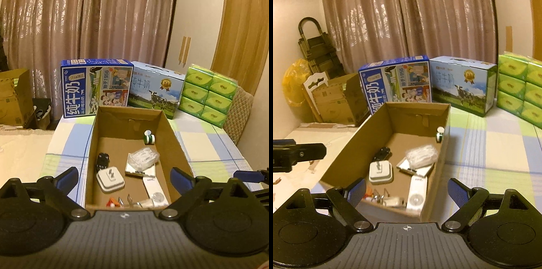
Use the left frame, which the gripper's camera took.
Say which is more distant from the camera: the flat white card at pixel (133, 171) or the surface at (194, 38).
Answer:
The surface at (194, 38) is deeper.
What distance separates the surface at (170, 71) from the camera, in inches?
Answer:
I'd estimate 26.7 in.
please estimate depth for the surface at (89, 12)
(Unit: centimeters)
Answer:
It's 103.9 cm away.
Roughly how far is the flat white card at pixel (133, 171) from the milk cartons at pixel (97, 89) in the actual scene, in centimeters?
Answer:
About 34.2 cm.
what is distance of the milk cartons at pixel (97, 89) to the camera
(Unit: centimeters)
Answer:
Maybe 57.0 cm.
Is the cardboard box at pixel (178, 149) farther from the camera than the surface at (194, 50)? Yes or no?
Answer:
No.
